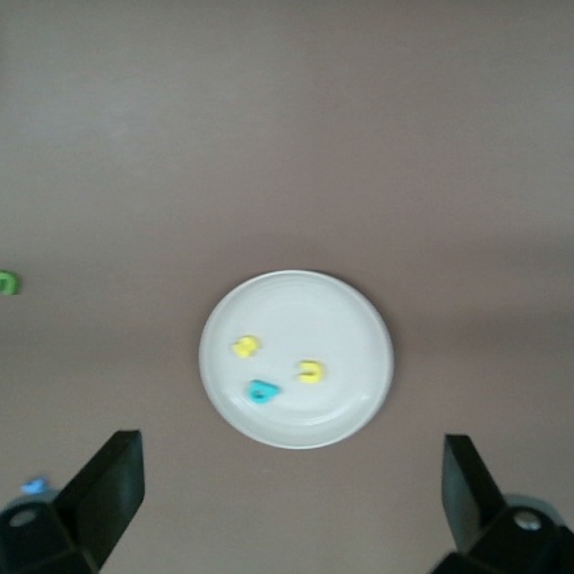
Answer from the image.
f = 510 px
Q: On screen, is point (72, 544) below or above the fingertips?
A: below
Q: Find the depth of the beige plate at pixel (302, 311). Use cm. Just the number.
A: 54.2
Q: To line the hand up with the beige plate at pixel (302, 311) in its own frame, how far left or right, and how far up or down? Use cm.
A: left by 1.6, down by 3.8
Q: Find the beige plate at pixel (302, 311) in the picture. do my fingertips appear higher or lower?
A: lower
